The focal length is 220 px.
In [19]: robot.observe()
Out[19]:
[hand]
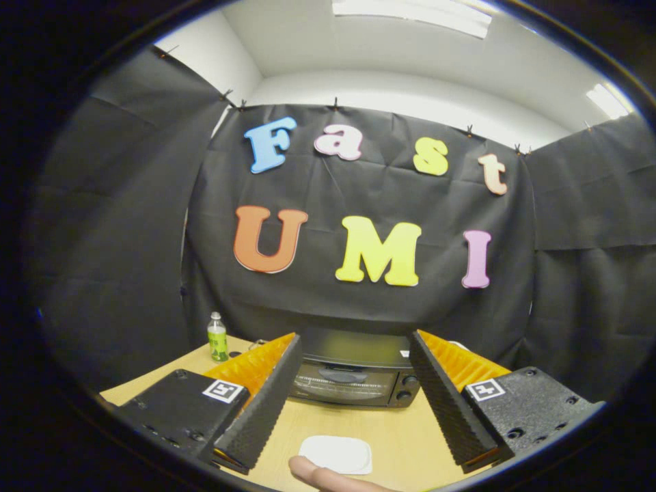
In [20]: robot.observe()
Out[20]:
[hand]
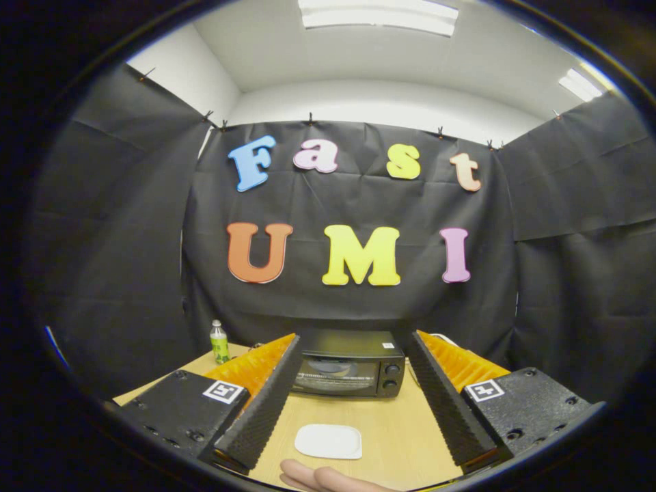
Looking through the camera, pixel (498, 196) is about 39 in away.
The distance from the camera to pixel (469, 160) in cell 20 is 43 in.
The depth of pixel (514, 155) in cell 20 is 36 in.
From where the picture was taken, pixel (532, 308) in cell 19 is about 29 in away.
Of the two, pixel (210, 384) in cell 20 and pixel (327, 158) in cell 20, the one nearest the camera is pixel (210, 384) in cell 20.
